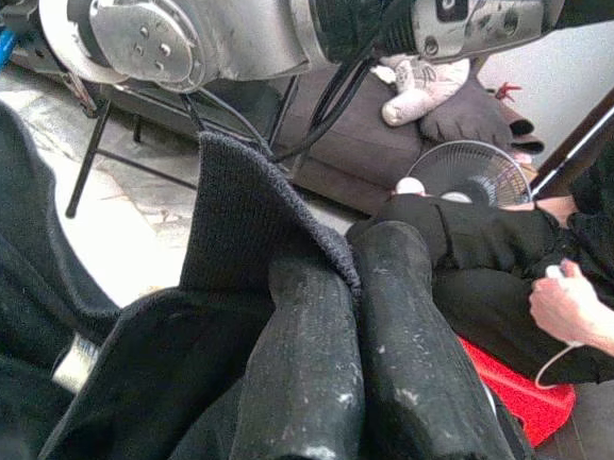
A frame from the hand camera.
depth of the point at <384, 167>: 109 centimetres
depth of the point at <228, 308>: 11 centimetres
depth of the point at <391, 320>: 6 centimetres
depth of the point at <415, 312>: 6 centimetres
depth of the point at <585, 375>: 76 centimetres
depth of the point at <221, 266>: 10 centimetres
